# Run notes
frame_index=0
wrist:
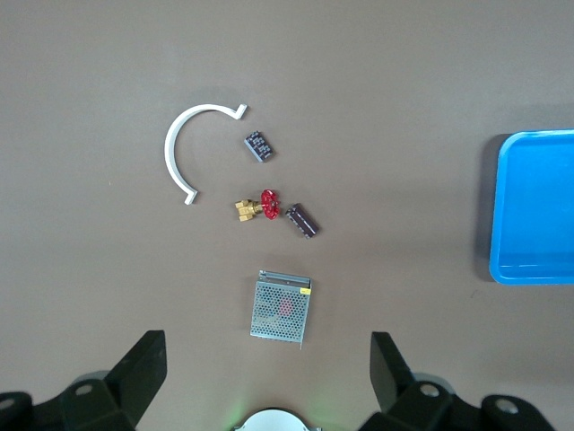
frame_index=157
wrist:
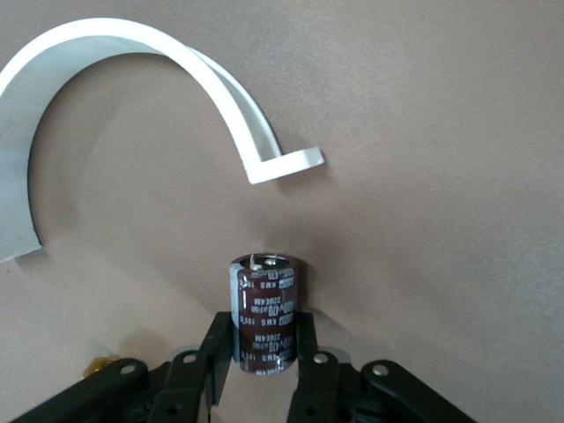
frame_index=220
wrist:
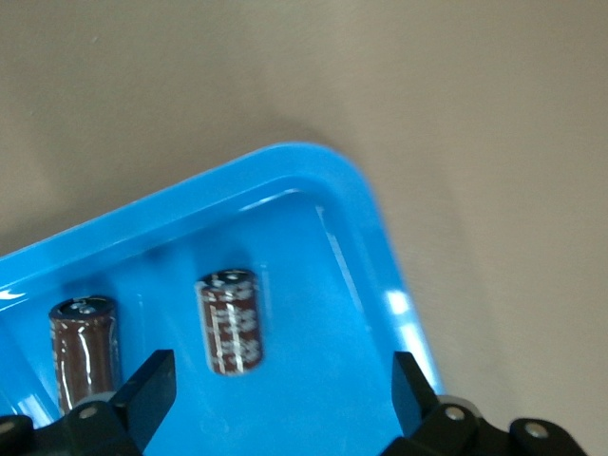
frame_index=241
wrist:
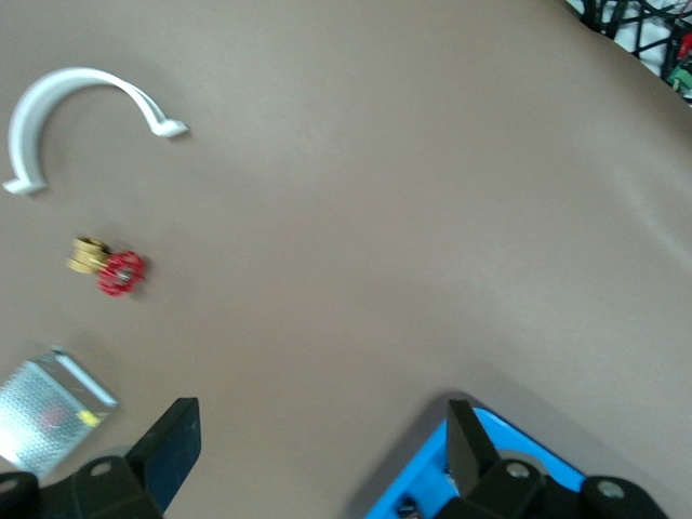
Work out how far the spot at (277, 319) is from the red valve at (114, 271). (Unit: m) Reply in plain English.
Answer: Best guess: 0.177 m.
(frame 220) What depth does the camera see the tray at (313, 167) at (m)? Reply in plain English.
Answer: About 0.153 m from the camera.
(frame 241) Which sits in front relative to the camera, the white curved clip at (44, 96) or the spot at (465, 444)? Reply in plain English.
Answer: The spot at (465, 444) is closer.
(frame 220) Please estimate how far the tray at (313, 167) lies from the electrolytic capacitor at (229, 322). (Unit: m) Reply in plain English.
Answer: They're about 0.082 m apart.
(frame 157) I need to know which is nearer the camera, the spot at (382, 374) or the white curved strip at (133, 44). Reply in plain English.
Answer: Should be the spot at (382, 374).
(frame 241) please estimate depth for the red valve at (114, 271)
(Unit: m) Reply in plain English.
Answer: It's about 0.429 m away.
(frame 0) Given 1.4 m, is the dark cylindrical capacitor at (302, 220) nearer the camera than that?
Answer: yes
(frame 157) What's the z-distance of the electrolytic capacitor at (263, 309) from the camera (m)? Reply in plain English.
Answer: Around 0.139 m.
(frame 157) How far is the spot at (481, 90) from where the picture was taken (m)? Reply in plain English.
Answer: The depth is 0.131 m.
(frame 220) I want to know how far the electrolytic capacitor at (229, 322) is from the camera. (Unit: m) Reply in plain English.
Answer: The depth is 0.173 m.
